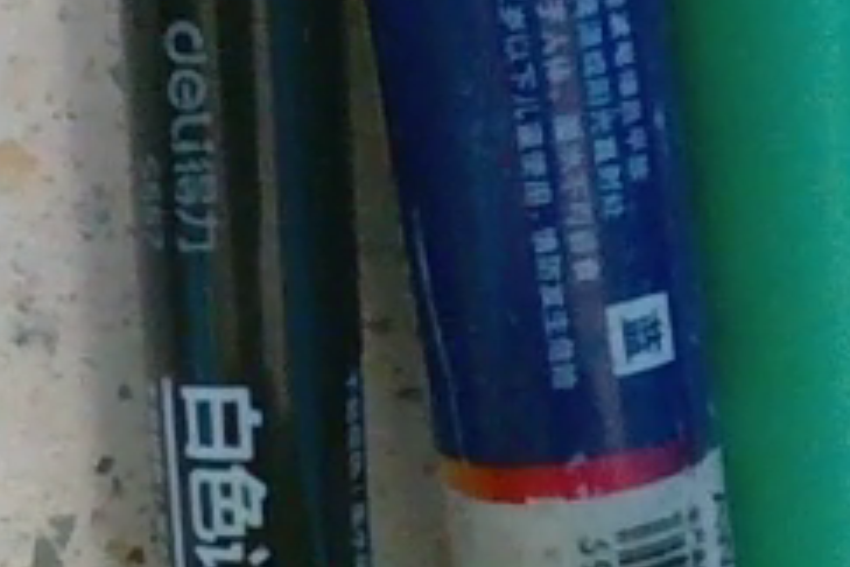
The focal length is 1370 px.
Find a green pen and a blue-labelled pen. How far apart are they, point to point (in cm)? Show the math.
Green pen: pixel (760, 197), depth: about 9.1 cm
Blue-labelled pen: pixel (515, 127), depth: about 8.4 cm
Offset across the image: about 1.8 cm
Depth offset = 9.1 - 8.4 = 0.7 cm
Total distance = sqrt(offset across the image^2 + depth offset^2) = sqrt(1.8^2 + 0.7^2) = 1.9 cm
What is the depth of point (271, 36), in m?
0.084
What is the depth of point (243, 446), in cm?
8.8
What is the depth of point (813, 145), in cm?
9.0
